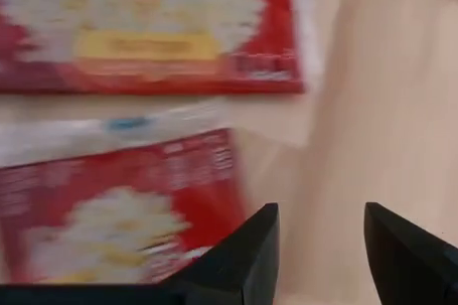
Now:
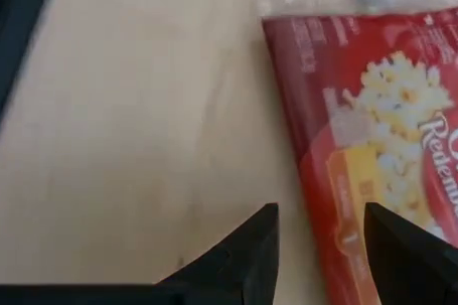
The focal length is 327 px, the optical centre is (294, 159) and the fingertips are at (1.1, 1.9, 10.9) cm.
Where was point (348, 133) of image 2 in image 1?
[50, 265]
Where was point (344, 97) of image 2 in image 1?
[49, 234]
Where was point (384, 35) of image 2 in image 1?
[108, 171]
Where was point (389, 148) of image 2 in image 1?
[98, 275]
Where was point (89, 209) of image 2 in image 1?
out of view
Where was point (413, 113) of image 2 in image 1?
[131, 240]
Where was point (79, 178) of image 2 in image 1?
out of view
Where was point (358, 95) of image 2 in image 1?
[66, 230]
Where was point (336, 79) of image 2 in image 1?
[43, 218]
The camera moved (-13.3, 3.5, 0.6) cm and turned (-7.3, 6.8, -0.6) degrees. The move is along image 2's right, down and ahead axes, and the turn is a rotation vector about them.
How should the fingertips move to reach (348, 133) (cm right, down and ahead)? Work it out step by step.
Same point in image 1: (50, 265)
Lens distortion: small
With the camera's turn undone = (50, 265) rotated by (7.3, -6.8, 0.6) degrees = (-8, 226)
Shift in x = -8 - 348 = -356 px
Pixels from centre = -8 - 294 = -302 px
Depth = (focal length · move right - pixels from centre · move ahead) / shift = (327 · (-13.3) - (-302) · 0.6) / (-356) = (-4349.1 - (-181.2)) / (-356) = -4167.9 / (-356) = 11.7 cm
Right of the camera = (x - centre x) · depth / focal length = (348 - 294) · 11.7 / 327 = 1.9 cm
Down from the camera = (y - centre y) · depth / focal length = (133 - 159) · 11.7 / 327 = -0.9 cm
Offset = (right, down, depth) - fingertips = (1.9, -0.9, 11.7) - (1.1, 1.9, 10.9) = (0.8, -2.8, 0.8) cm
Is that point where the fingertips would close? no
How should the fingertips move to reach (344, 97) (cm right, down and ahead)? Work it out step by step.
Same point in image 1: (49, 234)
Lens distortion: small
With the camera's turn undone = (49, 234) rotated by (7.3, -6.8, 0.6) degrees = (-12, 194)
Shift in x = -12 - 344 = -356 px
Pixels from centre = -12 - 294 = -306 px
Depth = (focal length · move right - pixels from centre · move ahead) / shift = (327 · (-13.3) - (-306) · 0.6) / (-356) = (-4349.1 - (-183.6)) / (-356) = -4165.5 / (-356) = 11.7 cm
Right of the camera = (x - centre x) · depth / focal length = (344 - 294) · 11.7 / 327 = 1.8 cm
Down from the camera = (y - centre y) · depth / focal length = (97 - 159) · 11.7 / 327 = -2.2 cm
Offset = (right, down, depth) - fingertips = (1.8, -2.2, 11.7) - (1.1, 1.9, 10.9) = (0.7, -4.1, 0.8) cm
Is that point where the fingertips would close? no
